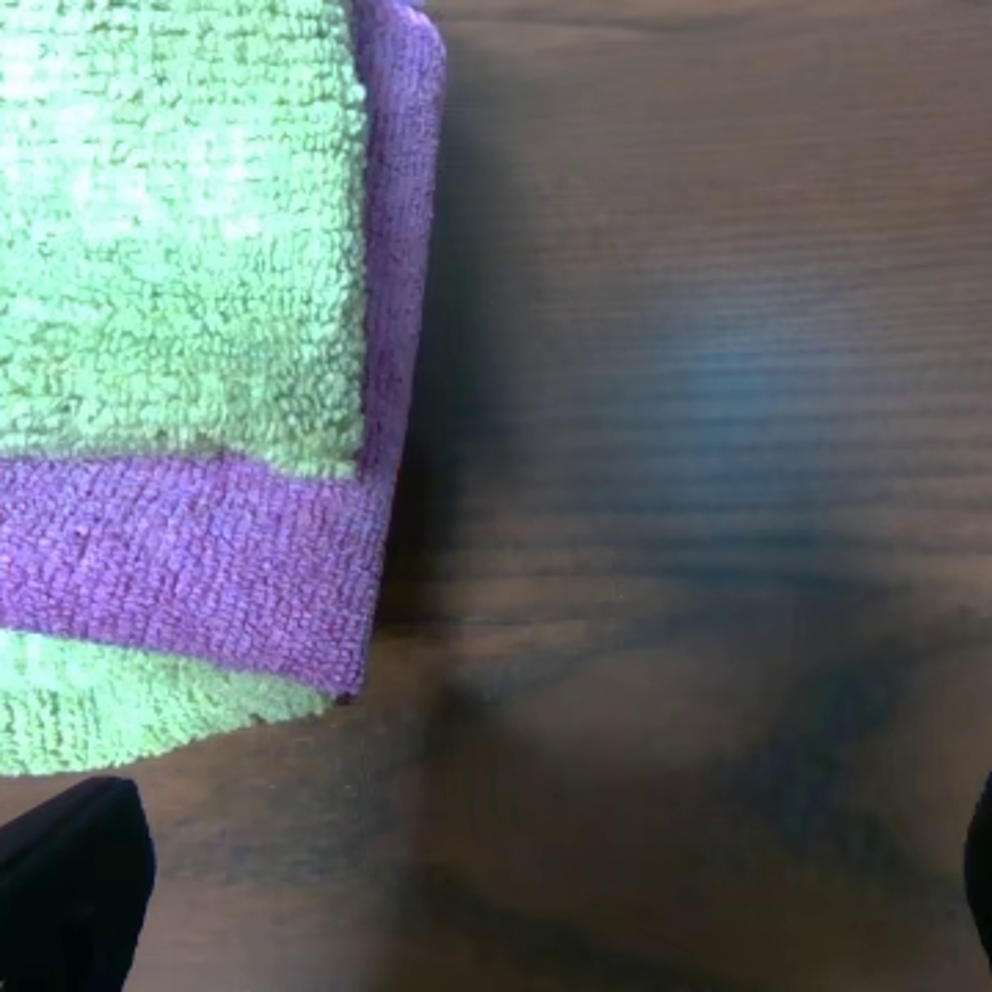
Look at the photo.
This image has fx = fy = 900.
### The gripper tips — how far from the magenta cloth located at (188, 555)? Reply in plain English.
The magenta cloth is 6.6cm away.

